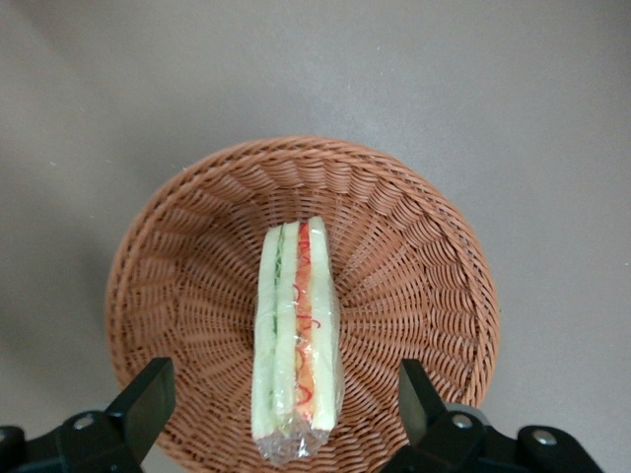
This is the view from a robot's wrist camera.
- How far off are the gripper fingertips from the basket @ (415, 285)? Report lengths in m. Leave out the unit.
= 0.180
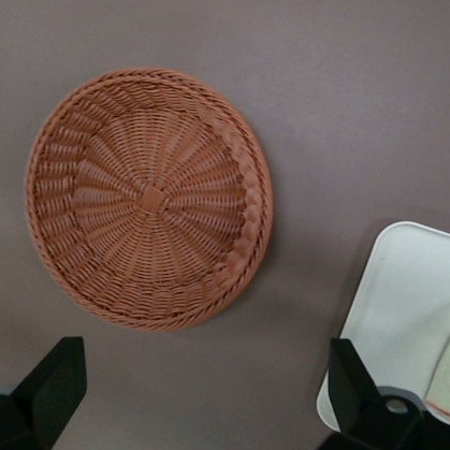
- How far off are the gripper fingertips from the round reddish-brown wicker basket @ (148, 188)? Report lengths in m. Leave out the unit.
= 0.360
